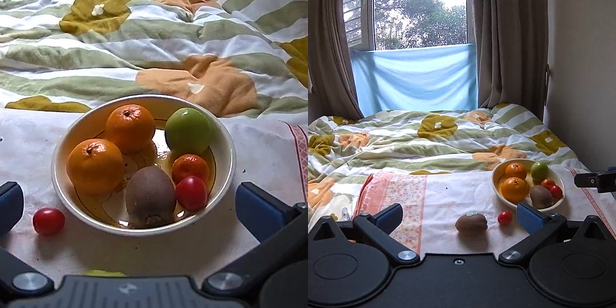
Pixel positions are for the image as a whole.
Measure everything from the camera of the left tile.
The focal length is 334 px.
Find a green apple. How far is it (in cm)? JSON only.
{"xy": [189, 128], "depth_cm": 35.9}
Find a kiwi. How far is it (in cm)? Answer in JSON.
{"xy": [151, 196], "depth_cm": 30.6}
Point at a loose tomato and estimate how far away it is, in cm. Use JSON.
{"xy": [48, 220], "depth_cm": 31.7}
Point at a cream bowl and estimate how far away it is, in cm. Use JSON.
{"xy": [229, 152], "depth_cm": 34.7}
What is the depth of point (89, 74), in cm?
83.4
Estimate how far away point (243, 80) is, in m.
0.742
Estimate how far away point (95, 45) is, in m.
0.962
